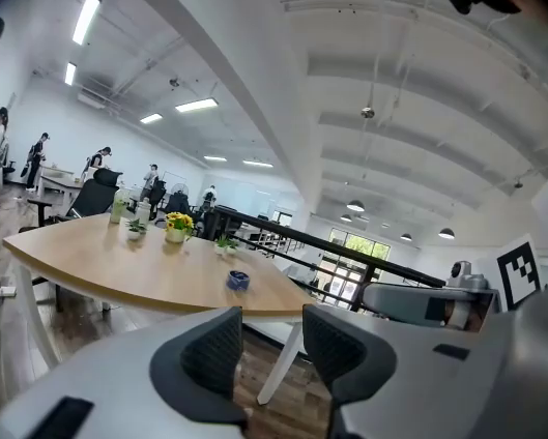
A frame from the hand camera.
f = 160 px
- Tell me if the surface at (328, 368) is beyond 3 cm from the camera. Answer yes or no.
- Yes
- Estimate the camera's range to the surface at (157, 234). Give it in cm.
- 80.2 cm
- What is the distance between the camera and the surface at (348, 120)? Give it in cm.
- 301.6 cm
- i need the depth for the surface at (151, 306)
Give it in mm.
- 310 mm
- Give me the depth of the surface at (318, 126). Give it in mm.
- 3485 mm
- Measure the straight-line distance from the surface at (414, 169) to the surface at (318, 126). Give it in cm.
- 294.9 cm
